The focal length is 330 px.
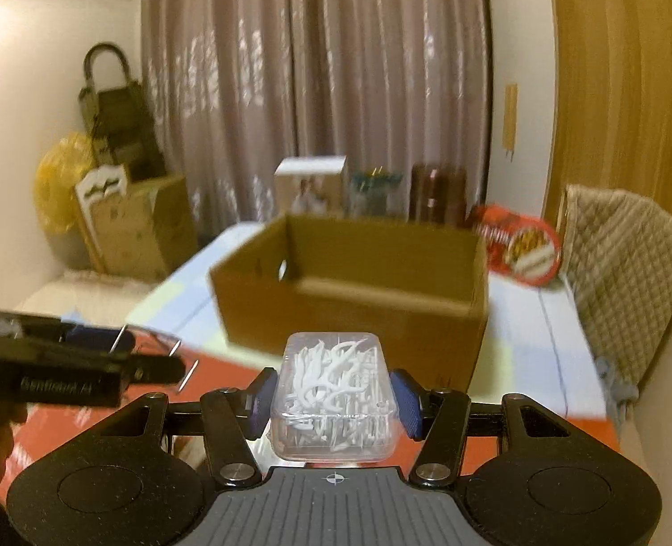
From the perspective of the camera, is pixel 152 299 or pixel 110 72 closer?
pixel 152 299

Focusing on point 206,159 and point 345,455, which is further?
point 206,159

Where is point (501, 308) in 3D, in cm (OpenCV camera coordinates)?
(28.1, 5.7, 51.6)

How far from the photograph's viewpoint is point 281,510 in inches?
1.75

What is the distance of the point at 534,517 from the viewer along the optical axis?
3.7 centimetres

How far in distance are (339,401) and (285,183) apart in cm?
57.8

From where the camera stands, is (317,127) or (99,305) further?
(317,127)

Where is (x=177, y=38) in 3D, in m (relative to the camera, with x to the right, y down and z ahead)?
(-0.879, -1.341, 1.375)

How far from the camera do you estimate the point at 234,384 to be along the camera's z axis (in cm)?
40.7

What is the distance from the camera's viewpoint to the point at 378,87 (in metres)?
1.33

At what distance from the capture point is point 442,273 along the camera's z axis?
520mm

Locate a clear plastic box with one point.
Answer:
(332, 397)

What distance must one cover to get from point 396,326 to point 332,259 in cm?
26.5

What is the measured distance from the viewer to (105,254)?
4.078 ft

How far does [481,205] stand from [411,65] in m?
0.99

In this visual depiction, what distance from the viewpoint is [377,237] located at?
20.98 inches

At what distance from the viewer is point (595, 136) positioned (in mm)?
505

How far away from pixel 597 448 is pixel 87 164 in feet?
5.88
